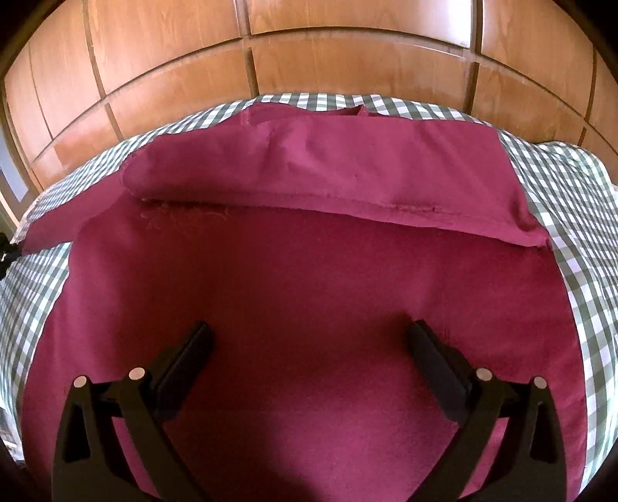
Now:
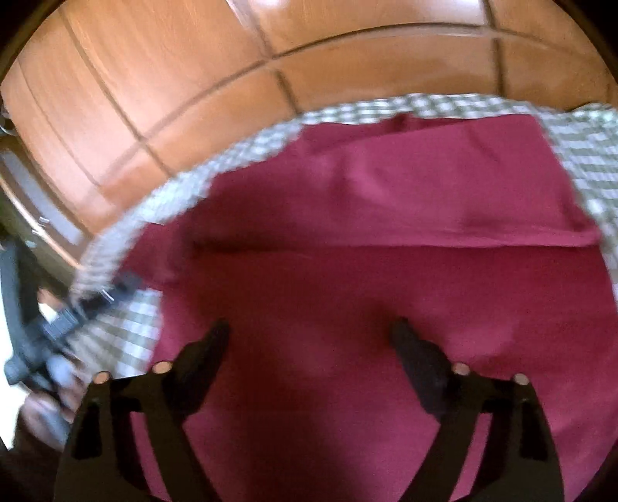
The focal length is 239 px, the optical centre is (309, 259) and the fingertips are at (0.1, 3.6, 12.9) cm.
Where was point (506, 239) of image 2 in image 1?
[443, 223]
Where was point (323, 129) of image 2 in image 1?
[272, 107]
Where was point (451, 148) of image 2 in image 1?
[397, 137]
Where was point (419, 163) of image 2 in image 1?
[361, 144]
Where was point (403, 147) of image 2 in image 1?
[347, 128]
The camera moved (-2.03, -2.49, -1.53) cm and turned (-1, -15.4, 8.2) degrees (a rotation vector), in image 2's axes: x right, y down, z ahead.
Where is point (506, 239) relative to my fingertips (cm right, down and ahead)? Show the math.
Match in image 1: (443, 223)
Lens distortion: large, but it has little effect on this depth
Without the rotation = (443, 223) rotated by (1, 15.4, -8.2) degrees = (537, 182)
Shift in y = 182 - 239 = -57 px
Pixels from centre = 182 - 259 = -77 px
Depth = (focal length * move down - pixels from centre * move ahead) / shift = (239 * (-2.49) - (-77) * (-1.53)) / (-57) = (-595.11 - 117.81) / (-57) = -712.92 / (-57) = 12.5 cm
Right of the camera ≈ 13.9 cm
Down from the camera ≈ -1.5 cm
From the fingertips = (right, down, depth) - fingertips = (13.9, -1.5, 12.5) - (0.1, 3.6, 12.9) = (13.8, -5.1, -0.4) cm
Is that point where the fingertips would close? no
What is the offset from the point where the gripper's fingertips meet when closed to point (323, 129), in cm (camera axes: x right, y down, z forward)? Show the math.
Match in image 1: (272, 107)
Lens distortion: too large to triangulate
Depth by eye ≈ 27.6 cm
Right of the camera ≈ 1.7 cm
Down from the camera ≈ -16.8 cm
From the fingertips = (right, down, depth) - fingertips = (1.7, -16.8, 27.6) - (0.1, 3.6, 12.9) = (1.6, -20.4, 14.7) cm
Is that point where the fingertips would close? no
